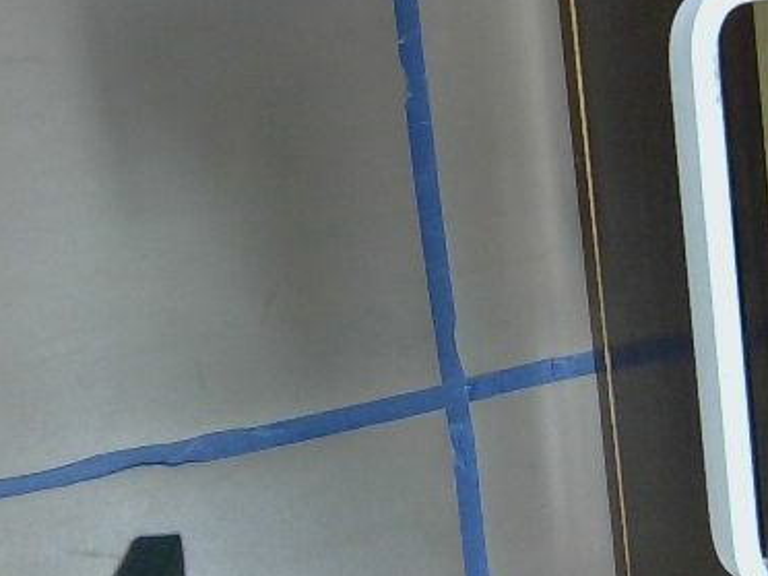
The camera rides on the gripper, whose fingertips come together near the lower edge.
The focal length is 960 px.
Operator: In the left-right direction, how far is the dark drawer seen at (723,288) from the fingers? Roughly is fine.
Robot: 7 cm right
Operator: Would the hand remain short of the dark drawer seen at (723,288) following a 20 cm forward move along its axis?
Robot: no
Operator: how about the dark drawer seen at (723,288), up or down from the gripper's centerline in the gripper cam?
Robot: up
